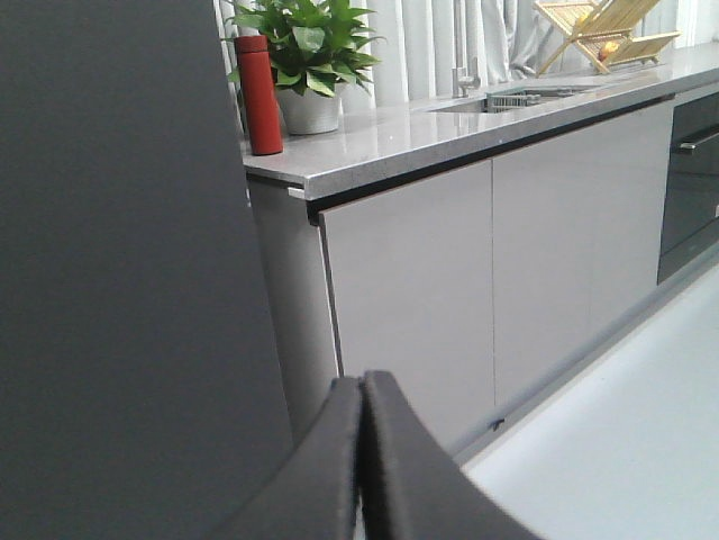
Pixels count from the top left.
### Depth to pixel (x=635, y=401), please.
150.0 cm.

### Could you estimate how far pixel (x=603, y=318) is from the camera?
178.9 cm.

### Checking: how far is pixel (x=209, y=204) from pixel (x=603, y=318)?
152.1 cm.

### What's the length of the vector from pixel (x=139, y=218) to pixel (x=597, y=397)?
135.6 cm.

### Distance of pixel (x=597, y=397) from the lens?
152.4 cm.

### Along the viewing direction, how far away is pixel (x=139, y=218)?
58.0 cm.

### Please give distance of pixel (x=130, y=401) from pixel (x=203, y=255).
17.8 cm.

